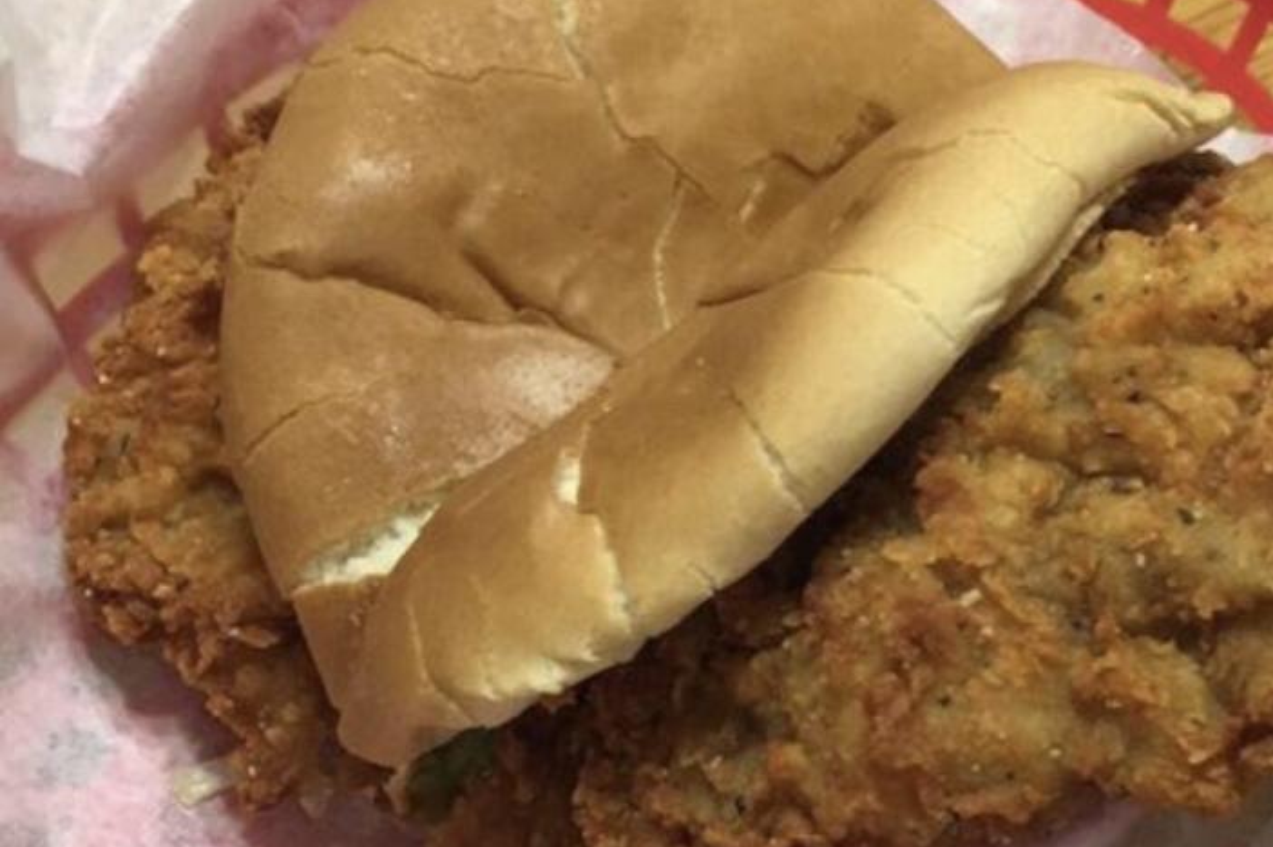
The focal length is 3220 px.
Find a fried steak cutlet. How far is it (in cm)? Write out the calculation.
Pixel: (191, 505)
Endpoints: (163, 212), (250, 804)
Size in the image = sqrt((250 - 163)^2 + (804 - 212)^2) = 598 px
Actual size: about 7.3 cm
Depth = focal length * actual size / size in the image = 3220 * 7.3 / 598 = 39.3 cm
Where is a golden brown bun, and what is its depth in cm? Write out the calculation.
Pixel: (748, 406)
Endpoints: (343, 739), (1147, 80)
Size in the image = sqrt((1147 - 343)^2 + (739 - 80)^2) = 1040 px
Actual size: about 10.9 cm
Depth = focal length * actual size / size in the image = 3220 * 10.9 / 1040 = 33.7 cm
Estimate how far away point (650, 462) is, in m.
0.337
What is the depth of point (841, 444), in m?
0.329
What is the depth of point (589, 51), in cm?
39.4
